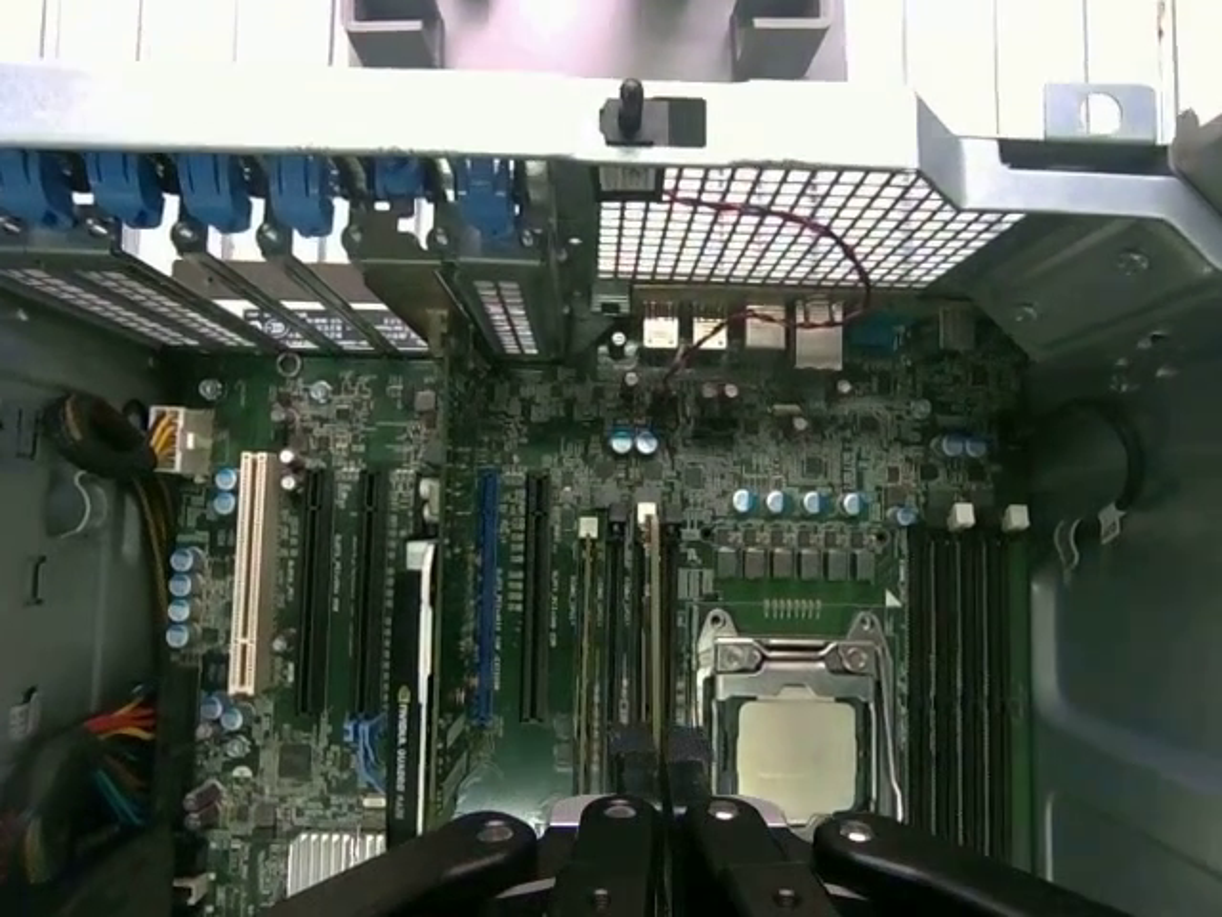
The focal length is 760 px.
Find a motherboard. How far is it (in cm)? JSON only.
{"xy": [472, 583], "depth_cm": 25.2}
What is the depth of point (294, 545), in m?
0.280
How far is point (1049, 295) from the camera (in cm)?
21.4
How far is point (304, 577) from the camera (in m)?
0.272
